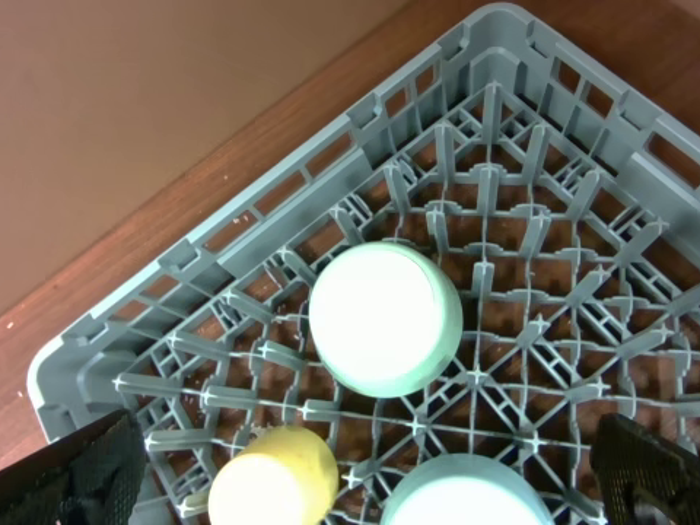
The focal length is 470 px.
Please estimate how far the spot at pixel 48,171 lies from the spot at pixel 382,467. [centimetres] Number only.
38.7
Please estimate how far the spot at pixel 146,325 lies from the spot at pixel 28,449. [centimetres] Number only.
18.3
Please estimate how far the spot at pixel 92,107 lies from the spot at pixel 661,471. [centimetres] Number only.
46.5
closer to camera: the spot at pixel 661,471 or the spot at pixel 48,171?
spot at pixel 661,471
